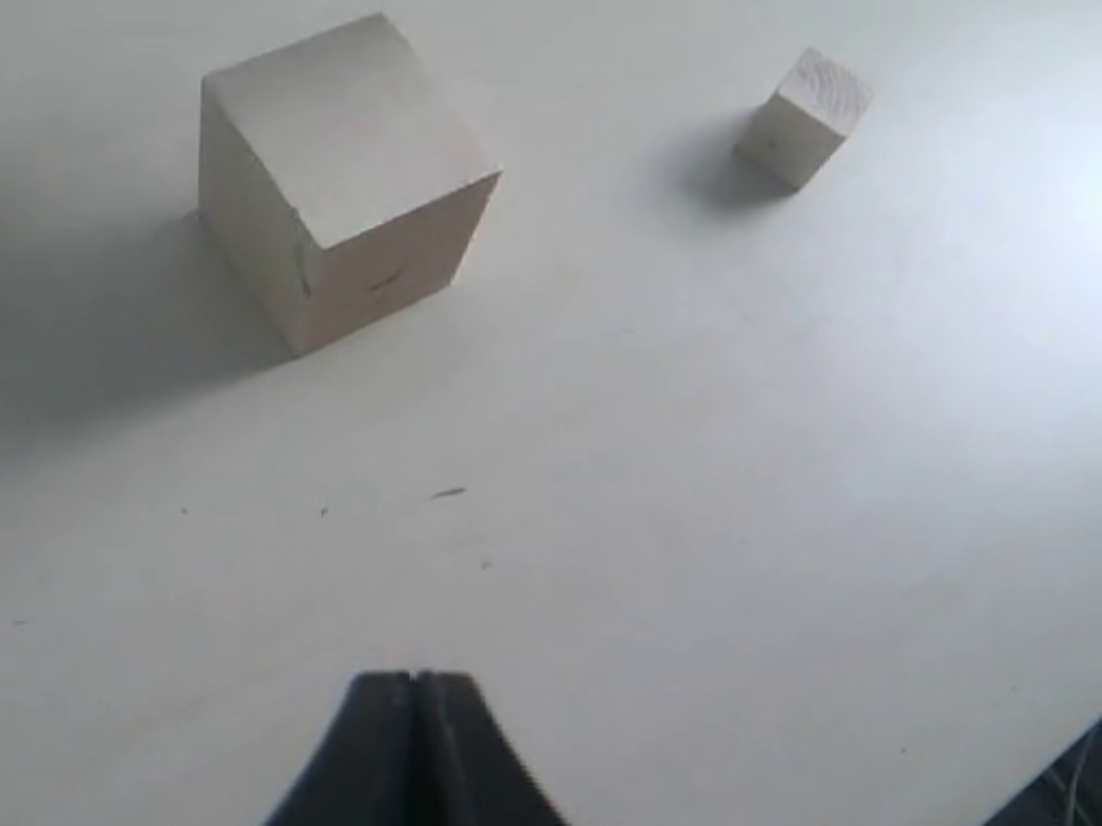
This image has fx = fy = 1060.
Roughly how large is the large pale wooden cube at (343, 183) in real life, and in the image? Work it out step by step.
Real span: about 11.0 cm
Endpoints: (259, 59), (420, 297)
Span in the image = sqrt((420 - 259)^2 + (297 - 59)^2) = 287 px
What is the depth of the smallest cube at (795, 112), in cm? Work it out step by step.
Real span: about 3.7 cm
Endpoints: (773, 95), (837, 146)
Span in the image = sqrt((837 - 773)^2 + (146 - 95)^2) = 82 px
Distance from the camera = focal length * real span / span in the image = 1060 * 3.7 / 82 = 47.8 cm
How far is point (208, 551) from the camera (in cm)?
39.1
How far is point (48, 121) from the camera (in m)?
0.446
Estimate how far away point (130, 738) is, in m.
0.361
